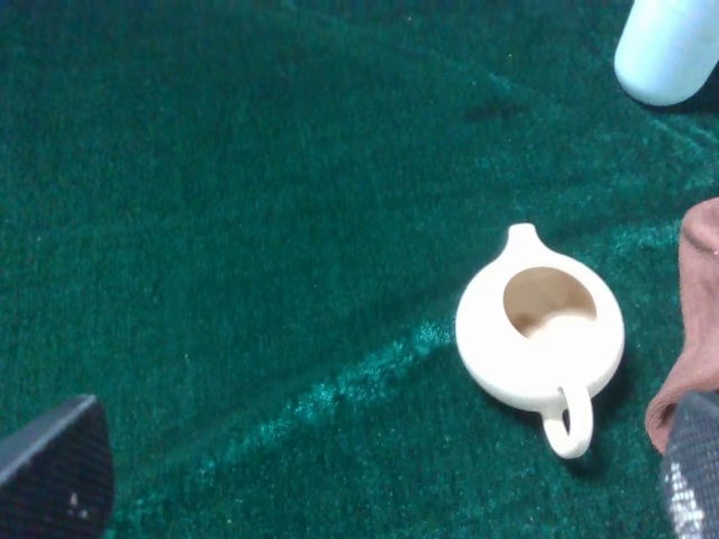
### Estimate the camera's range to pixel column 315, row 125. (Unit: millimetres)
487 mm from the camera.

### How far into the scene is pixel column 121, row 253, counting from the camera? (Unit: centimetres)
42.8 cm, roughly.

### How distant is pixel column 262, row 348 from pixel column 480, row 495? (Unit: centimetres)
Best guess: 14.3 cm.

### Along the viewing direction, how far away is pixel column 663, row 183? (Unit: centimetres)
About 46.2 cm from the camera.

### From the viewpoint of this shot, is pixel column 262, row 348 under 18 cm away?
No.

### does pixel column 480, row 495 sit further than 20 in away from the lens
No.

